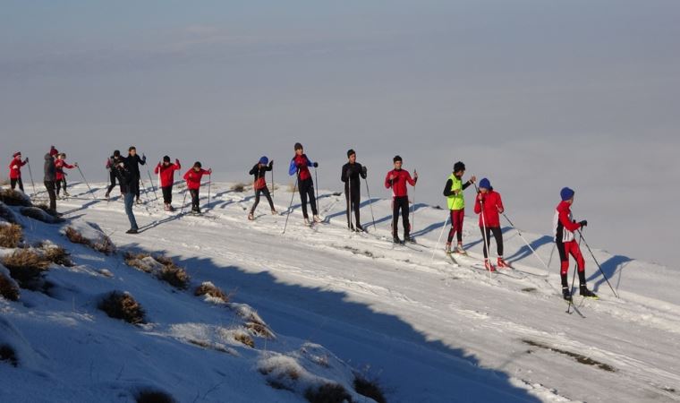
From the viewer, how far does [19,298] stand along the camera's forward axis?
23.6 ft

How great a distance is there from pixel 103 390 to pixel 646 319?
39.6 feet

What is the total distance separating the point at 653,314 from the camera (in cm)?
1547

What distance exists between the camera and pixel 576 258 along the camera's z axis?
16219mm

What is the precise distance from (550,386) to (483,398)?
56.9 inches

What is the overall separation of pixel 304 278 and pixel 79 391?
11.3m

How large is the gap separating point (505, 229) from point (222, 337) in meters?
16.2

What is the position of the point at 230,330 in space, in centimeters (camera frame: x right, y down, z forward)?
(-119, 139, 898)

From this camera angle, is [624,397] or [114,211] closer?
[624,397]

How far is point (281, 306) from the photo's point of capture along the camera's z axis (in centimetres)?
1442

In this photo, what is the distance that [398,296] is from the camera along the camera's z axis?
15797 mm

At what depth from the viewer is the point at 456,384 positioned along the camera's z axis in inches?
417

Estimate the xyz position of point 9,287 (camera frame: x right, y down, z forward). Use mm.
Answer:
(-2839, 734, 7113)

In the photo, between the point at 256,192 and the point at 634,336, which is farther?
the point at 256,192

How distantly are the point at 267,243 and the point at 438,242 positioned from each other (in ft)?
13.9

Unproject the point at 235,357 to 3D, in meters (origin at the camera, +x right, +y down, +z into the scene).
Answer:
(-0.98, 1.46, 7.76)

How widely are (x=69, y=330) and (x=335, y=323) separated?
24.2 feet

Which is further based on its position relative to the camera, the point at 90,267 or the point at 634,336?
the point at 634,336

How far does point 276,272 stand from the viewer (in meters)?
17.3

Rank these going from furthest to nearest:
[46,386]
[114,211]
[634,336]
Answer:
1. [114,211]
2. [634,336]
3. [46,386]

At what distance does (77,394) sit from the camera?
18.0ft

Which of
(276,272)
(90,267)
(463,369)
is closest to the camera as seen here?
(90,267)

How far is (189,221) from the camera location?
2347cm
